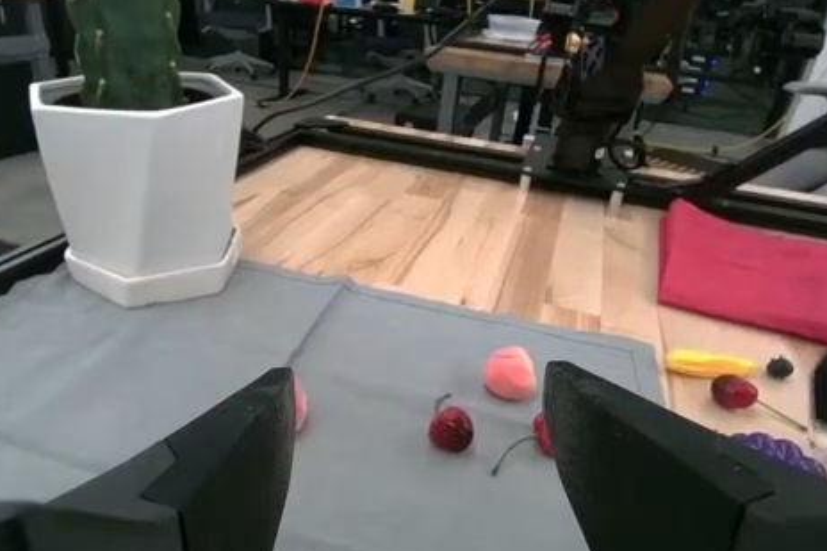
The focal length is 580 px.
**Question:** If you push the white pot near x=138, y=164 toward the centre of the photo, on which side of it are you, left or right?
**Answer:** left

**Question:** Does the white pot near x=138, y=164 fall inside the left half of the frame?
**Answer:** yes

